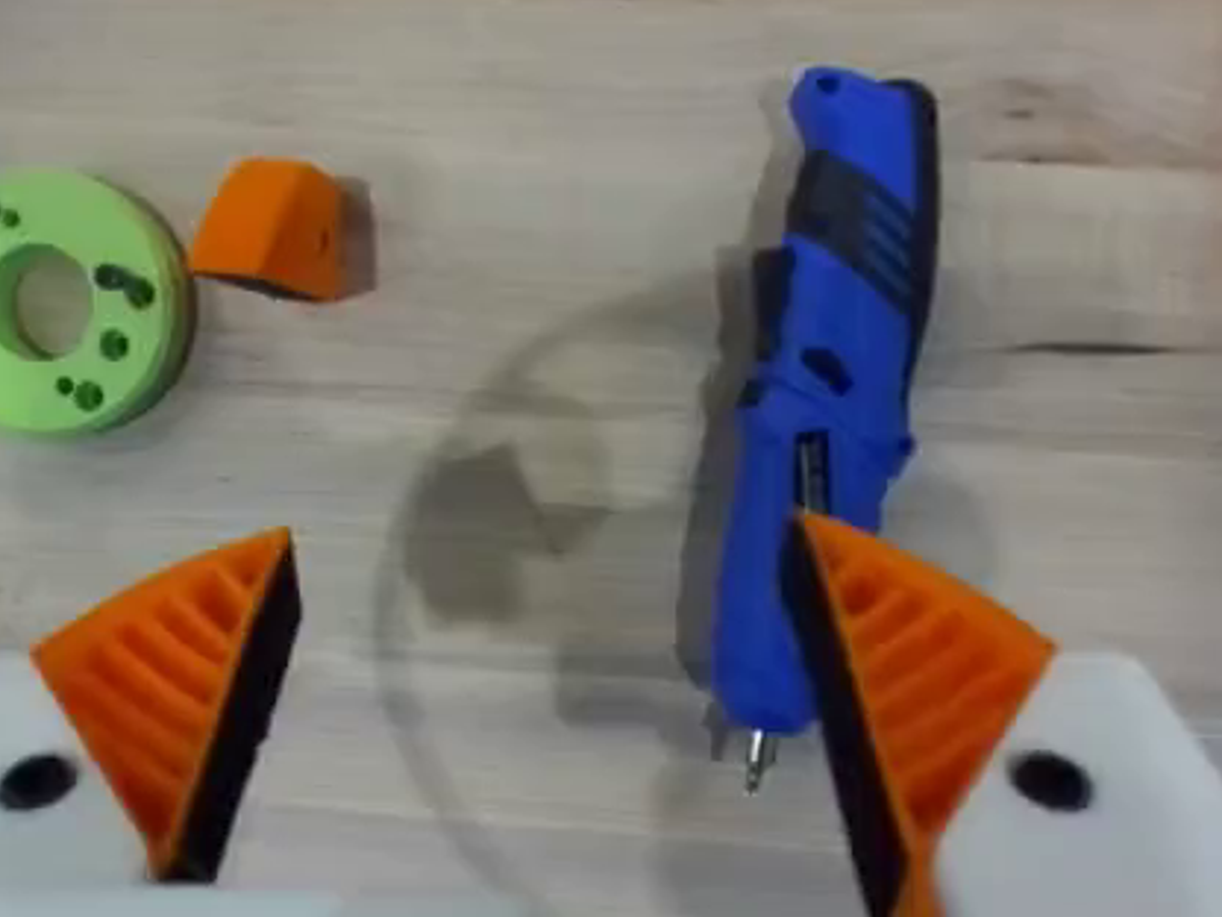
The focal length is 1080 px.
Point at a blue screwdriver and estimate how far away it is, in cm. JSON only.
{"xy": [823, 336], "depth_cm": 31.9}
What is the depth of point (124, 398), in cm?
35.2
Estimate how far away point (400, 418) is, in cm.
36.7
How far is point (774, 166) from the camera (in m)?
0.351
